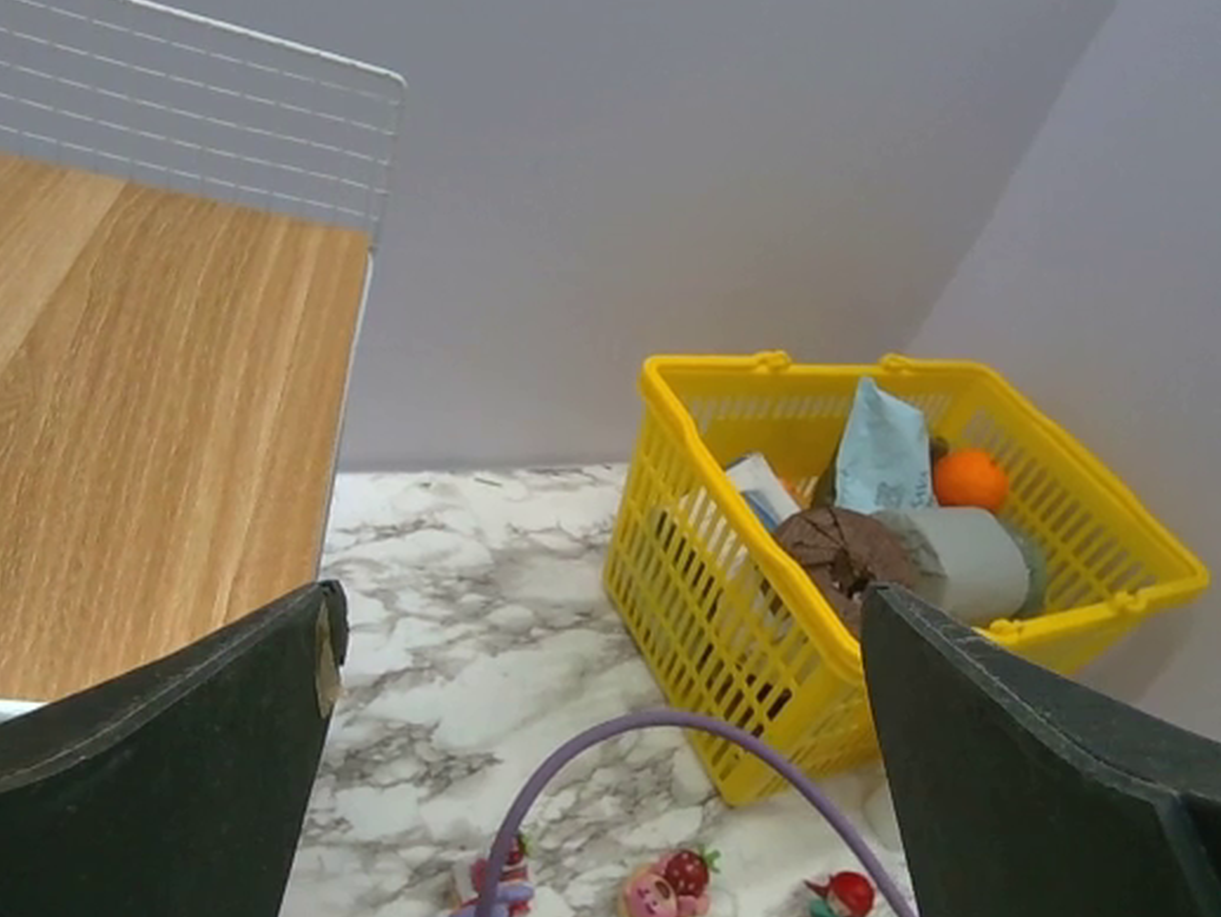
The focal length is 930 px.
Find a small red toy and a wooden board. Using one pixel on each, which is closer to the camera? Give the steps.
Small red toy: pixel (845, 899), depth ≈ 67.2 cm
Wooden board: pixel (116, 357), depth ≈ 28.6 cm
Depths: 28.6 < 67.2
Answer: wooden board
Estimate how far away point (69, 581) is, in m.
0.221
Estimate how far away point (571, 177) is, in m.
0.779
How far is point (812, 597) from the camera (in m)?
0.593
